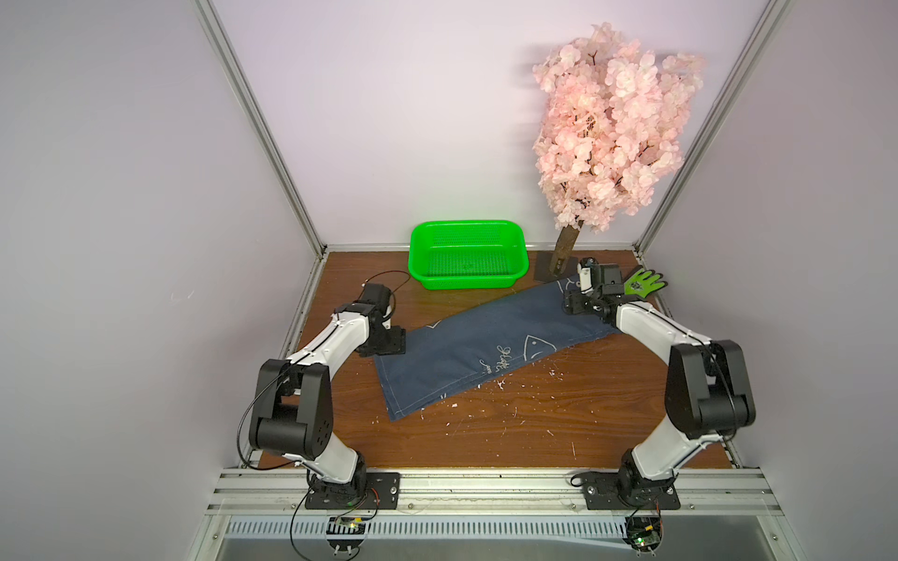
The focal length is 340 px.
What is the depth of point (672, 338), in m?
0.528
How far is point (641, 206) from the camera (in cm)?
76.9
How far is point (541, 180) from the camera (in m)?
0.850
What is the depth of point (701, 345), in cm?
50.6
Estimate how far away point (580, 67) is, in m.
0.703
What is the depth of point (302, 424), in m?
0.459
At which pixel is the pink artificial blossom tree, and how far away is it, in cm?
(614, 118), 68.4 cm
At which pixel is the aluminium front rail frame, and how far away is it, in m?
(450, 492), 0.761 m
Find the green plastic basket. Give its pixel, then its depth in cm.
(449, 254), 121.1 cm
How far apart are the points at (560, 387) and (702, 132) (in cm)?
78.4
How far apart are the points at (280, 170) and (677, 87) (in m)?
1.023
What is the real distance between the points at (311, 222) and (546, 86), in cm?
86.6
